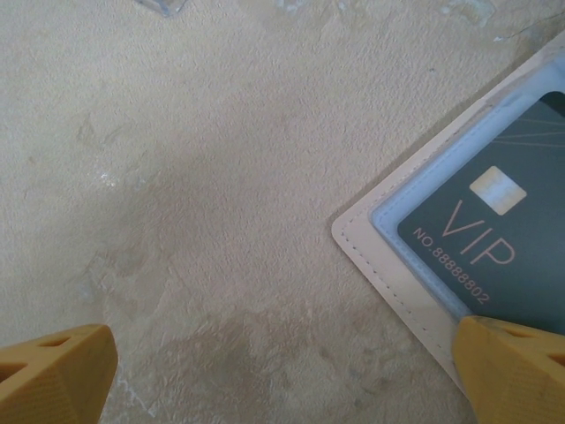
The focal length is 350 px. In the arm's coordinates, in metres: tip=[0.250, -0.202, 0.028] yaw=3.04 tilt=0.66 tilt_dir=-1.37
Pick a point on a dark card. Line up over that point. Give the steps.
Dark card: at (487, 231)
Where the gripper would land: (292, 326)
Gap right in the picture: about 0.055 m
Gap up in the picture: about 0.029 m
Picture right, in the arm's axes = (cos(yaw), sin(yaw)) = (cos(3.04), sin(3.04)) = (-0.995, 0.101)
Picture up, in the arm's axes = (-sin(yaw), cos(yaw)) = (-0.101, -0.995)
Move = gap right * picture right + gap up * picture up = 0.055 * (-0.995, 0.101) + 0.029 * (-0.101, -0.995) = (-0.058, -0.023) m
Goal = tip + move = (0.250, -0.202) + (-0.058, -0.023) = (0.192, -0.225) m
Distance to move = sqrt((-0.058)^2 + (-0.023)^2) = 0.062 m
Lined up before the move (within 0.02 m)? 0.062 >= 0.02, so no
